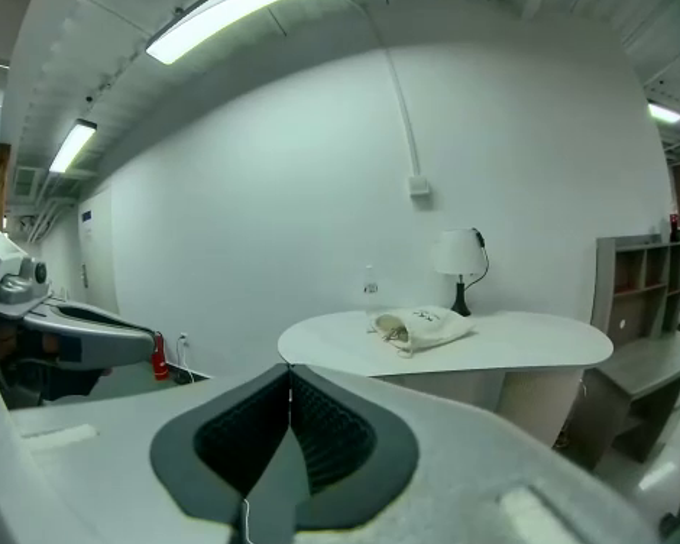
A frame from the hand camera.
Operator: Where along the depth axis is pixel (277,434), counting from the camera?
Robot: 0.09 meters
Operator: Tell me: pixel (236,204) or pixel (407,83), which is nearer the camera?
Robot: pixel (407,83)
Operator: depth of pixel (145,285)
Robot: 1.51 meters
Operator: Is pixel (266,342) at less than 2.8 meters from the camera? Reply YES or NO.
Robot: YES
Operator: Along the viewing direction, how far away is pixel (110,154)?
Robot: 1.49 meters
Operator: Camera distance of pixel (479,347)?
Robot: 0.64 meters
Operator: Checking: how far is pixel (266,342) from pixel (277,434)?
Robot: 1.32 meters
